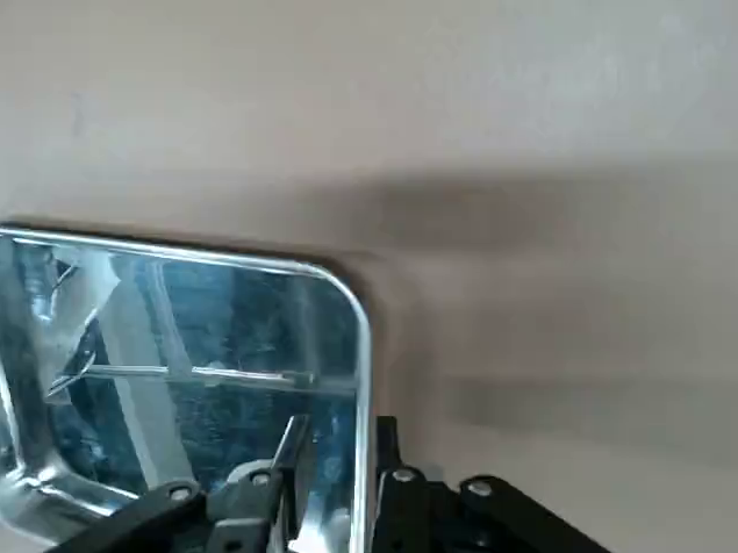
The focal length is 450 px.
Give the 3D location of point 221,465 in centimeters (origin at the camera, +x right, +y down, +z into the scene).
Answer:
(-7.8, 10.0, 23.7)

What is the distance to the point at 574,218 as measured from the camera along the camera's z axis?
15.1cm

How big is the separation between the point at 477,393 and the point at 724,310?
0.09 meters

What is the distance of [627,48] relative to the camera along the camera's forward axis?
133mm

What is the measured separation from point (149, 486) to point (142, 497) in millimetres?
192

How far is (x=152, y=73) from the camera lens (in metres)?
0.19

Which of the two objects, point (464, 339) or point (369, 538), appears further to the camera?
point (369, 538)

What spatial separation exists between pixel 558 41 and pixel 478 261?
75 millimetres

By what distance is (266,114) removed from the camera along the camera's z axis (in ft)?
0.59

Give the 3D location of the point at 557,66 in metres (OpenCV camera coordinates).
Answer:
(0.059, -0.066, 0.141)

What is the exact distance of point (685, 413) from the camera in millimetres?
155

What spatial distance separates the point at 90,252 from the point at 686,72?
261 mm

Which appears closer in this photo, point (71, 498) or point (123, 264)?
point (123, 264)

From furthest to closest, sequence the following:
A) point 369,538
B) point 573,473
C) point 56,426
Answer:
point 56,426, point 369,538, point 573,473

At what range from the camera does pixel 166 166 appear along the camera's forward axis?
7.98 inches

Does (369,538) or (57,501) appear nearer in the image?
(369,538)

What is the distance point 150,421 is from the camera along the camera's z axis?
248 mm

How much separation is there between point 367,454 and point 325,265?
0.09 m

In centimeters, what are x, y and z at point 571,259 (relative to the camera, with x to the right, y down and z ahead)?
(7.0, -0.6, 15.5)

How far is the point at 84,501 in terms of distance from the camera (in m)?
0.29

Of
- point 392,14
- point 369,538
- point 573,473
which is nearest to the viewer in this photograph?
point 392,14

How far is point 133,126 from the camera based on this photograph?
0.20 metres

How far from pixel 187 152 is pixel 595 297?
0.17 metres
